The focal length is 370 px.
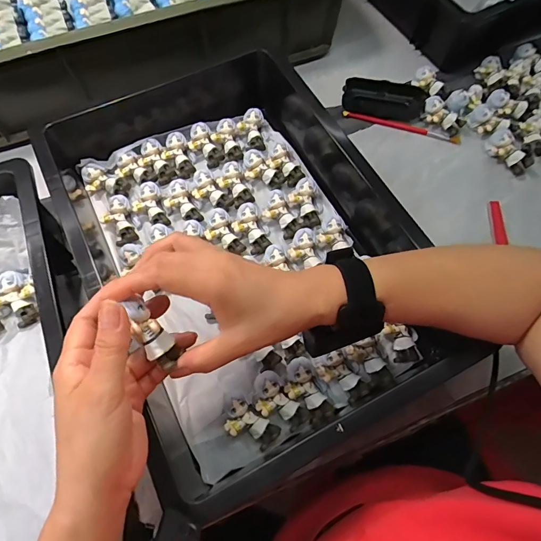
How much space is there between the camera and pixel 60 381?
8.60 inches

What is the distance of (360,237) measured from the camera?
449mm

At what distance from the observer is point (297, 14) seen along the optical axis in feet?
1.637

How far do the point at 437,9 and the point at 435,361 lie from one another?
0.440 m

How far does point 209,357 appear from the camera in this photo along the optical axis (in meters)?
0.254

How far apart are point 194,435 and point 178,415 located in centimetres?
2.5

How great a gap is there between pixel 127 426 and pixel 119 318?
0.214ft

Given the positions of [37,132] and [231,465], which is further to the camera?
[37,132]

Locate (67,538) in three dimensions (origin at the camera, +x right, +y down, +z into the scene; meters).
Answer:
(-0.105, 0.140, 0.188)

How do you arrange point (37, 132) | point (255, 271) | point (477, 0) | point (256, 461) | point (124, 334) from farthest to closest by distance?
1. point (477, 0)
2. point (37, 132)
3. point (256, 461)
4. point (255, 271)
5. point (124, 334)

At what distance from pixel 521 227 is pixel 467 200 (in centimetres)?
6.6

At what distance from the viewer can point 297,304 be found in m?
0.265

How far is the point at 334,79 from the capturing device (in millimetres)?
550

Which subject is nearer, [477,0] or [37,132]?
[37,132]

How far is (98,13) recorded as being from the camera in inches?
20.96

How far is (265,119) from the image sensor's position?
1.674ft

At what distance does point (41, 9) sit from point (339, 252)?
1.860ft

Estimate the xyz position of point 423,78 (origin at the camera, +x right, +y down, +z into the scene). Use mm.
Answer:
(207, -260, 507)

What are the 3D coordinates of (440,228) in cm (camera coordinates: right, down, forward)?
(20.8, -5.1, 45.3)

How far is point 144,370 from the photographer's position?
274mm

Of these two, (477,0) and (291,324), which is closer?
(291,324)

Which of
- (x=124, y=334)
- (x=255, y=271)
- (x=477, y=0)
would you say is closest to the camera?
(x=124, y=334)

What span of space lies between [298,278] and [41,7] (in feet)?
1.878
